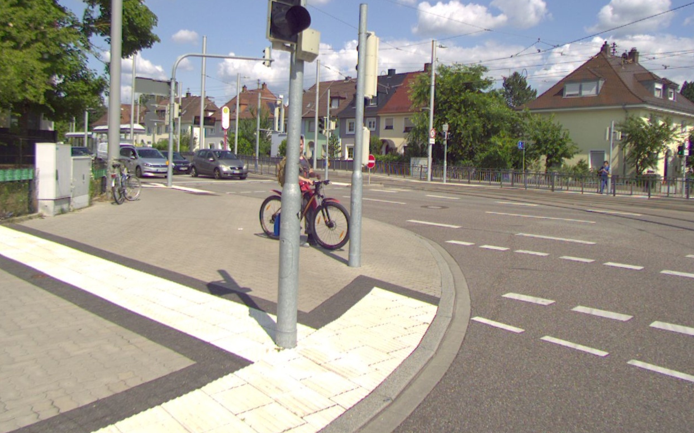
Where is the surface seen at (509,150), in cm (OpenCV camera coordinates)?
(1256, -501, 4425)

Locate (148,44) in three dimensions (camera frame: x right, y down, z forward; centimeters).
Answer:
(-596, -495, 1589)

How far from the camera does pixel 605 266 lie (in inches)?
324

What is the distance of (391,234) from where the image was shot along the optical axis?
10758 millimetres

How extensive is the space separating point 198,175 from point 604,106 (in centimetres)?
3177

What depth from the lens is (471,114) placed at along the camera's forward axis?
47.0m

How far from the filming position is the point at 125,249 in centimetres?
766

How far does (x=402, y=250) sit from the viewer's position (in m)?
9.11

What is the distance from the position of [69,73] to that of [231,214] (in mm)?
7042

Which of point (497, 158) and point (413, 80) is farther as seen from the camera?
point (413, 80)

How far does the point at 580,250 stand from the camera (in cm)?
957

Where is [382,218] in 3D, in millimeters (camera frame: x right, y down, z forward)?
(845, 38, 13838)

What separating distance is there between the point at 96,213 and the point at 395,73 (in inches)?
2224

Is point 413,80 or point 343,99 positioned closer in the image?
point 413,80

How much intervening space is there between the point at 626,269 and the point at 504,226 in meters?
4.52

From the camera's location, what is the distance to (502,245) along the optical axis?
10.0m

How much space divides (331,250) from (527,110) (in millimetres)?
44392

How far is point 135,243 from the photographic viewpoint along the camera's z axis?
8.16 meters

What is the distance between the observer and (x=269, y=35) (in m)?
3.95

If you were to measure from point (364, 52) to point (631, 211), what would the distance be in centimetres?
1209

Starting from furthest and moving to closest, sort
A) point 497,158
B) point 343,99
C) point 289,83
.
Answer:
1. point 343,99
2. point 497,158
3. point 289,83

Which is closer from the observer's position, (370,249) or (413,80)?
(370,249)

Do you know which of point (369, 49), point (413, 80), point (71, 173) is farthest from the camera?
point (413, 80)
